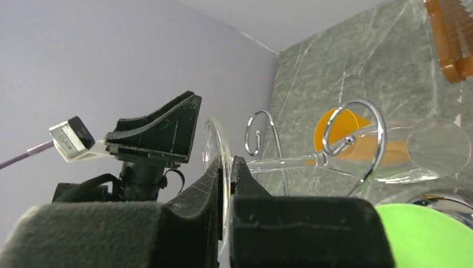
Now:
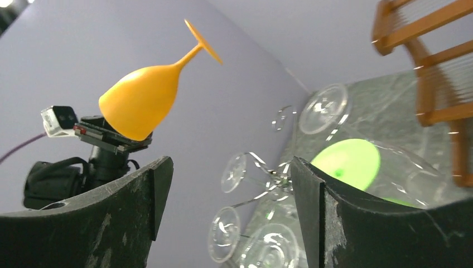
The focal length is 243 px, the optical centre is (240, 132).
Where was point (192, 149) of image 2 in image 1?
hidden
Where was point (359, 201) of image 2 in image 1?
on the gripper
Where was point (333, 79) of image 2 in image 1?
[300, 31]
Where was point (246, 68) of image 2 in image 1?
[195, 47]
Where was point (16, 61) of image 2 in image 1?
out of view
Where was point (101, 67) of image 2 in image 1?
[1, 106]
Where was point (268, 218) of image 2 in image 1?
hidden
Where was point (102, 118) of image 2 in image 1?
moved
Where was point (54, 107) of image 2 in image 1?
moved
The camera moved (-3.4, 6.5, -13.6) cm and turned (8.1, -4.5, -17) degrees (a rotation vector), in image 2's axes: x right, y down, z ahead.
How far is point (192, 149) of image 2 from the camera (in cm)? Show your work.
In image 1: hidden, so can't triangulate
Estimated depth ≈ 79.5 cm
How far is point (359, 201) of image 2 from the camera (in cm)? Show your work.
In image 1: it moves with the camera, so can't triangulate
Estimated depth ≈ 7.6 cm
